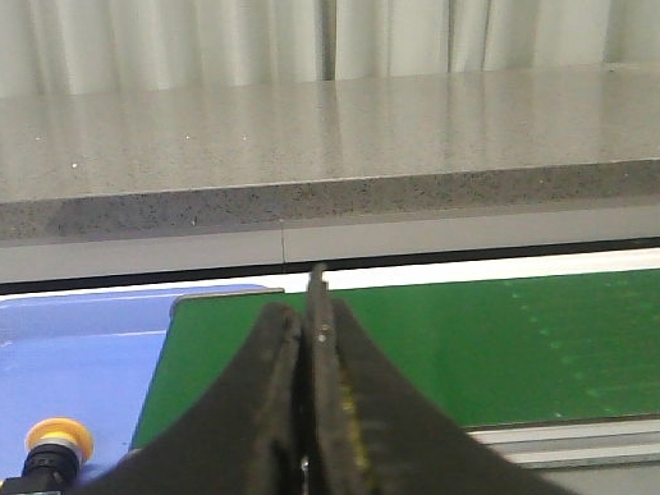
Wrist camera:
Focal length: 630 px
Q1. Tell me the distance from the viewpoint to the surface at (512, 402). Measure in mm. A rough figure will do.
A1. I'd estimate 332 mm.

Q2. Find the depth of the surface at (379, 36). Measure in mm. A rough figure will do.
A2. About 1181 mm.

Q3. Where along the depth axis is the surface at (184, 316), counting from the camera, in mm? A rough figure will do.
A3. The surface at (184, 316) sits about 424 mm away.

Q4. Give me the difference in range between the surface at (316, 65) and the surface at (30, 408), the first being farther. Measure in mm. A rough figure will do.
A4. by 743 mm

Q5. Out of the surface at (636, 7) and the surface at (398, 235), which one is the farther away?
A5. The surface at (636, 7) is more distant.

